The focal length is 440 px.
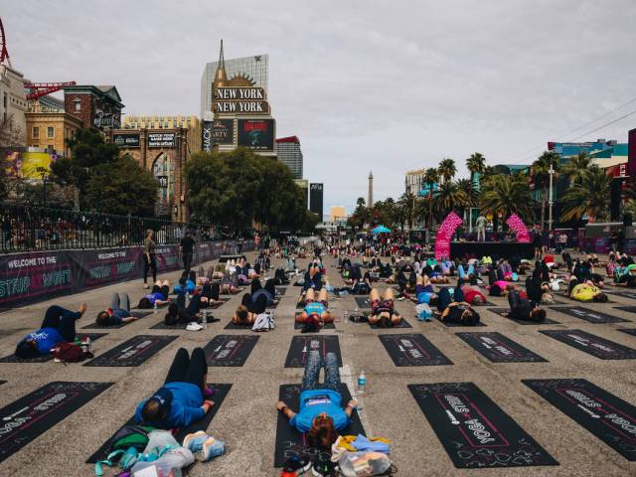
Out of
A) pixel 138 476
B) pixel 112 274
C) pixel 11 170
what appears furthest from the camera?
pixel 11 170

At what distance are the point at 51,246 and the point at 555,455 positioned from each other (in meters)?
17.4

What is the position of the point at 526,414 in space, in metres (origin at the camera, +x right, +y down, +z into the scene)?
(2.97, 2.51, 6.30)

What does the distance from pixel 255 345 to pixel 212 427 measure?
438 centimetres

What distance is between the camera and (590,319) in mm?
12961

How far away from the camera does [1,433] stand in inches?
227

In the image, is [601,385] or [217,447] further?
[601,385]

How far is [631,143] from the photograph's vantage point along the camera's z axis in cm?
5053

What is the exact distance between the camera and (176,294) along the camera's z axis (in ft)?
58.8

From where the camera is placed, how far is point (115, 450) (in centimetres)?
505

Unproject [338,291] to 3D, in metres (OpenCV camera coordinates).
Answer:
(0.87, 2.27, 18.84)

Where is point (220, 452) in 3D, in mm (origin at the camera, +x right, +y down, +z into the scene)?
(-1150, 2517, 5191)

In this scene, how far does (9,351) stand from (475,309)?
1309 centimetres

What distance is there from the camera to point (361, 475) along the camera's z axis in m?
4.68

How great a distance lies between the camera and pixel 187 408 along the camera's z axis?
19.0ft

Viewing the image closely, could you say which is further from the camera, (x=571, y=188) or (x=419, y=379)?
(x=571, y=188)

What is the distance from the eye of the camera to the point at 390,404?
6.71 m

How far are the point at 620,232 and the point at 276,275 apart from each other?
31.4 metres

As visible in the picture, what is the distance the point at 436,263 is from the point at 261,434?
2113 centimetres

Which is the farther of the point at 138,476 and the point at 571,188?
the point at 571,188

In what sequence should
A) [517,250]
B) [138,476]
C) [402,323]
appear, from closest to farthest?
[138,476], [402,323], [517,250]

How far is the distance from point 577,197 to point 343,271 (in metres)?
39.2

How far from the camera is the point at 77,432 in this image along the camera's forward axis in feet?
19.1
